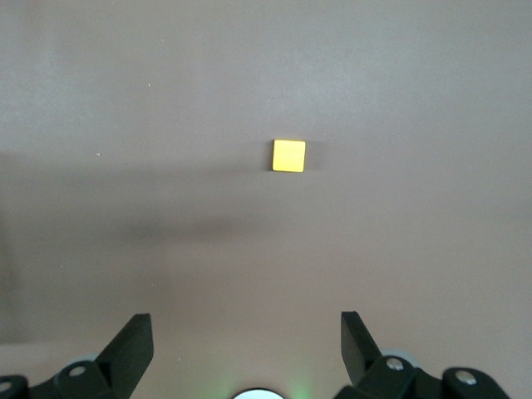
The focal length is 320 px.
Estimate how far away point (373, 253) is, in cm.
61.5
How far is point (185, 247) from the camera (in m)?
0.612
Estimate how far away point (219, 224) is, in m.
0.601
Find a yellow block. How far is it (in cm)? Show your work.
Position in the image: (288, 151)
Edge pixels: (273, 154), (304, 156)
Span in the image = sqrt((304 - 273)^2 + (156 - 154)^2) = 31 px
Real span ≈ 5.1 cm
Depth = focal length * real span / span in the image = 320 * 5.1 / 31 = 52.6 cm
